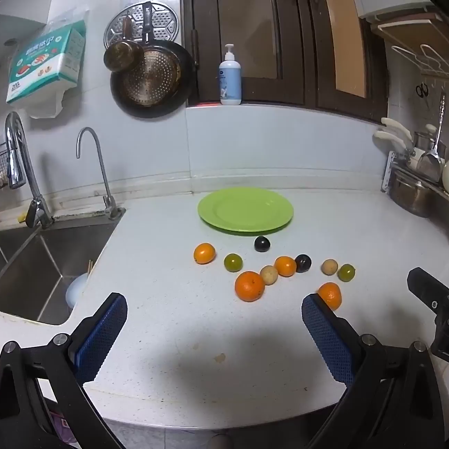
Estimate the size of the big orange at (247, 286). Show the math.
Actual size ≈ 3.9 cm
Edge pixels: (236, 293), (262, 279)
Size in pixels = √((262 − 236)² + (293 − 279)²) = 30 px
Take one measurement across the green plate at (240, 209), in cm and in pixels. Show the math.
Actual size ≈ 21.7 cm
Edge pixels: (198, 209), (293, 209)
Size in pixels = 293 − 198 = 95 px
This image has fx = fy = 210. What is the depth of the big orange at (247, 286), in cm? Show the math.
Distance = focal length × actual size / size in pixels = 210 × 3.9 / 30 = 27.3 cm
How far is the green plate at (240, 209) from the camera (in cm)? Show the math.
Distance = focal length × actual size / size in pixels = 210 × 21.7 / 95 = 48.0 cm
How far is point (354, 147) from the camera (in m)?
0.554
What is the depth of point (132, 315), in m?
0.264
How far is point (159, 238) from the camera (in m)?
0.419
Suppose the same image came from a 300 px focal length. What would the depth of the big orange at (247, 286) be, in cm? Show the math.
Distance = focal length × actual size / size in pixels = 300 × 3.9 / 30 = 39.0 cm
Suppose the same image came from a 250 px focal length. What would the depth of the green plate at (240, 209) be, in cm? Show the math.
Distance = focal length × actual size / size in pixels = 250 × 21.7 / 95 = 57.1 cm
